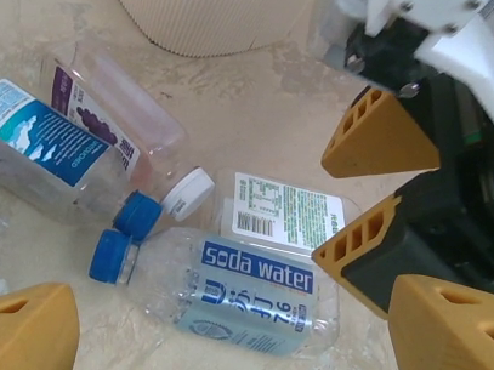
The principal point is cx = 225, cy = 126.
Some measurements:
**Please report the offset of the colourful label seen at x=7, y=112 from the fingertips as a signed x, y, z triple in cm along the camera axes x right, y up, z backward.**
(-14.3, 4.4, -21.5)

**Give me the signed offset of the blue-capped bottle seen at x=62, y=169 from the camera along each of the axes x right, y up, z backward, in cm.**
(-10.4, -2.7, -30.1)

